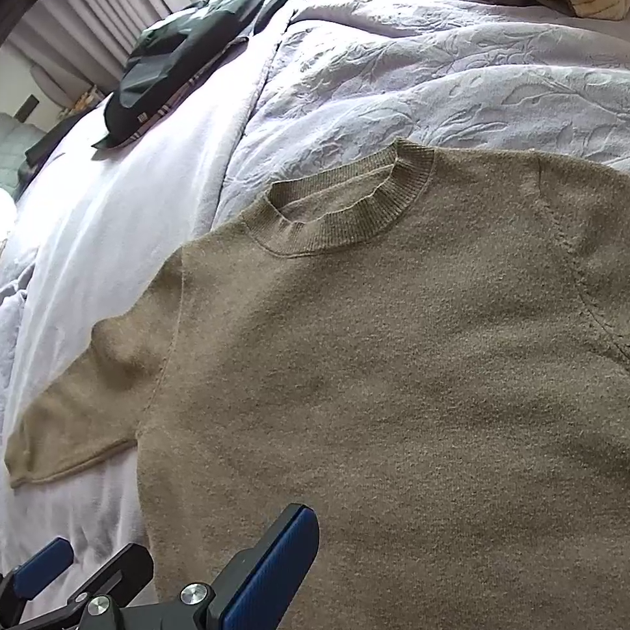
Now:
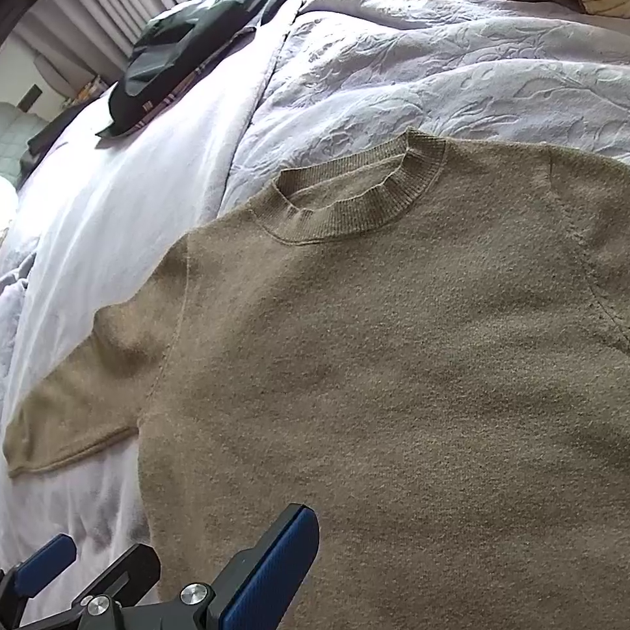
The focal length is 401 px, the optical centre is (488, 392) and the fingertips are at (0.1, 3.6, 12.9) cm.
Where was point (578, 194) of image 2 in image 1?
[567, 201]
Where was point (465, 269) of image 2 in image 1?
[455, 280]
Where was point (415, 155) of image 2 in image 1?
[404, 166]
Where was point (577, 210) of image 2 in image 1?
[566, 218]
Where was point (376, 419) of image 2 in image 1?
[368, 431]
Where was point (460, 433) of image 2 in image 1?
[451, 444]
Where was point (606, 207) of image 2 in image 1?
[596, 214]
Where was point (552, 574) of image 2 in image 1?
[544, 583]
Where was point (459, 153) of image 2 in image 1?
[448, 162]
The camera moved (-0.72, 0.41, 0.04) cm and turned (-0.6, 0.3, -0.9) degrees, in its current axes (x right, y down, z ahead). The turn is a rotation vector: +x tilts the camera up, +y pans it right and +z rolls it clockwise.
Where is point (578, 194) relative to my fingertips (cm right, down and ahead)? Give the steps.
Match in image 1: (567, 201)
Lens distortion: too large to triangulate
Depth by eye ≈ 25.6 cm
Right of the camera ≈ 6.4 cm
Down from the camera ≈ -14.1 cm
Offset = (right, down, depth) - fingertips = (6.4, -14.1, 25.6) - (0.1, 3.6, 12.9) = (6.3, -17.7, 12.7) cm
If I closed now, would that point be between the fingertips? no
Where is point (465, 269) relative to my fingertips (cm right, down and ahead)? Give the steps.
Match in image 1: (455, 280)
Lens distortion: too large to triangulate
Depth by eye ≈ 25.9 cm
Right of the camera ≈ -1.5 cm
Down from the camera ≈ -8.2 cm
Offset = (right, down, depth) - fingertips = (-1.5, -8.2, 25.9) - (0.1, 3.6, 12.9) = (-1.6, -11.8, 13.0) cm
If I closed now, would that point be between the fingertips? no
